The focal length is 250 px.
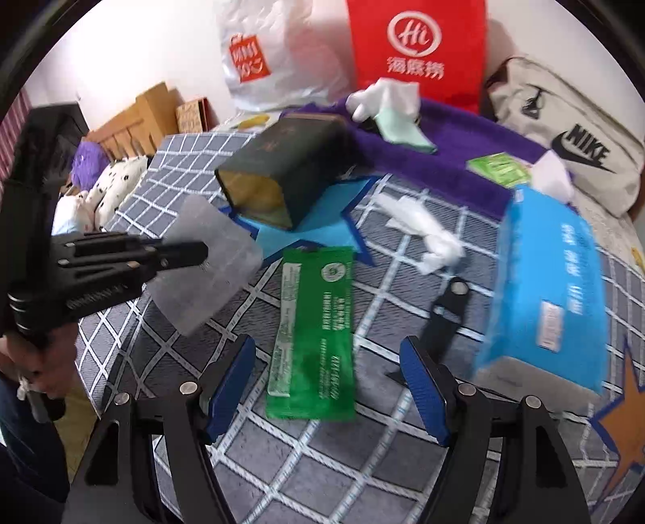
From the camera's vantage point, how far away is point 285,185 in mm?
180

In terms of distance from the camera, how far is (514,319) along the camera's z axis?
0.097 m

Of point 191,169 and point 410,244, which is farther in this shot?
point 191,169

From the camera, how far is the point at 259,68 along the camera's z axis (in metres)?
0.311

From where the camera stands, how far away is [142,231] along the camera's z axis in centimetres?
25.3

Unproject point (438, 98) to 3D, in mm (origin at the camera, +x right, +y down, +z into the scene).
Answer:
(187, -296, 310)

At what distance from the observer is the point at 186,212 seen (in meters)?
0.162

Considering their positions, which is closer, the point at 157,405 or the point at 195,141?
the point at 157,405

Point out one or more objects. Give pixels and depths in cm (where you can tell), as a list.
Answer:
- checked cover (363,460): 11.5 cm
- white mesh pouch (206,262)
- green packet (315,335): 15.8 cm

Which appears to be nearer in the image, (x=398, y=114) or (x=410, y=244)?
(x=410, y=244)

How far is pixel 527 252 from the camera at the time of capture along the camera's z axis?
0.116m

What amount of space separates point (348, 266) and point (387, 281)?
0.031 meters

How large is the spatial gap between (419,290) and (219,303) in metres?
0.152

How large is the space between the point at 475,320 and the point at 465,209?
11.5cm

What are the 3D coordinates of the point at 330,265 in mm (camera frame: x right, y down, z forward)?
(2, -6, 186)

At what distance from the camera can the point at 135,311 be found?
18.6 cm

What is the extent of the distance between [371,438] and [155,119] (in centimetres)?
102.2

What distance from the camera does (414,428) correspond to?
0.394 ft
